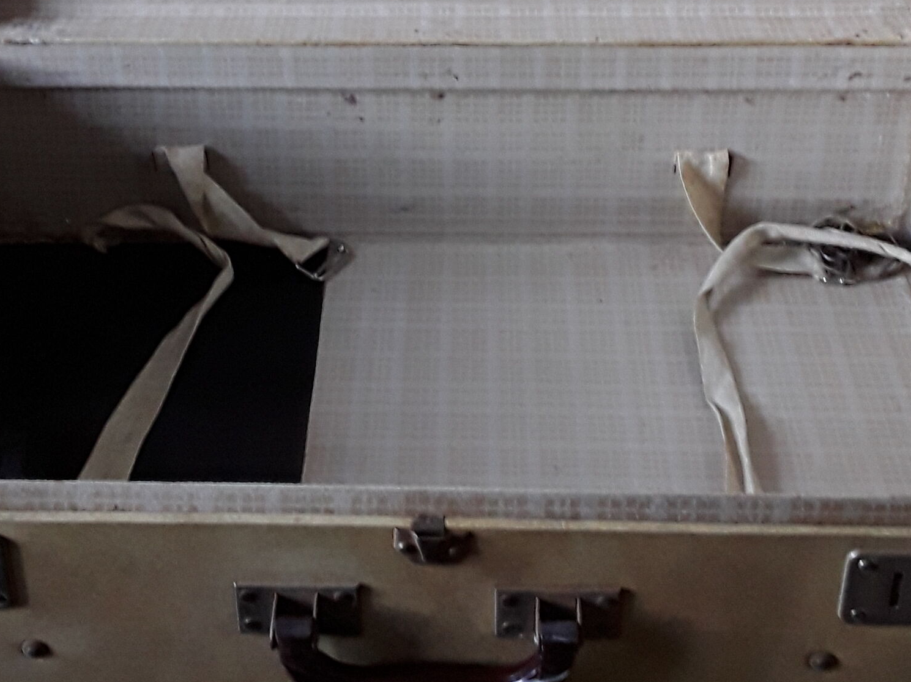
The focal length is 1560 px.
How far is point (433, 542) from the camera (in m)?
0.60
